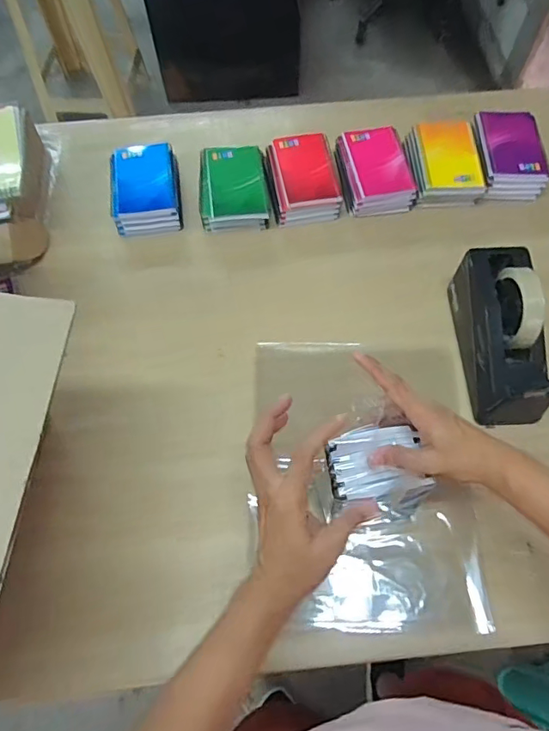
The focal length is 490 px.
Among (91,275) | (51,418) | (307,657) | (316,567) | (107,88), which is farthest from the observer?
(107,88)

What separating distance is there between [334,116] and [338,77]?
6.094ft

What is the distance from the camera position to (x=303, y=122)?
83.0cm

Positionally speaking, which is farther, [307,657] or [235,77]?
[235,77]

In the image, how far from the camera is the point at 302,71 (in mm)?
2325

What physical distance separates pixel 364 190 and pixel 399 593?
1.785 ft

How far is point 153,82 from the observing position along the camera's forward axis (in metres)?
2.531

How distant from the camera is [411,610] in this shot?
52.9 cm

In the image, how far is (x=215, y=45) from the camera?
7.269 ft

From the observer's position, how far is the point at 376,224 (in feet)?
2.547

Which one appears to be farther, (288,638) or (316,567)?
(288,638)

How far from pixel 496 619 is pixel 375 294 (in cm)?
47.7

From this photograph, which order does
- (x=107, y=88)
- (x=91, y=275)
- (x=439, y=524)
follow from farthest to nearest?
1. (x=107, y=88)
2. (x=91, y=275)
3. (x=439, y=524)

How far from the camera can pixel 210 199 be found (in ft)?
2.375

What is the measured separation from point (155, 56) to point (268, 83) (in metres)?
0.542

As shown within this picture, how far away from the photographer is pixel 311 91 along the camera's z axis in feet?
7.848

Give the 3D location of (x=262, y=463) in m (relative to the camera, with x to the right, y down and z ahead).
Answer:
(-0.009, 0.077, 0.389)

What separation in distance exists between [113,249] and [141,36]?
78.92 inches

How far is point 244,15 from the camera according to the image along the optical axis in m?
2.143

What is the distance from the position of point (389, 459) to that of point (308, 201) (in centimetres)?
44.1

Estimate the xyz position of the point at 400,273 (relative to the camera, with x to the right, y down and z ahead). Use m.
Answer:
(0.206, -0.150, 0.795)

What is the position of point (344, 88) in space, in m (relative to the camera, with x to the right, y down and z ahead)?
(0.348, -1.388, 2.426)

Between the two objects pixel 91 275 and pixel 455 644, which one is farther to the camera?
pixel 91 275
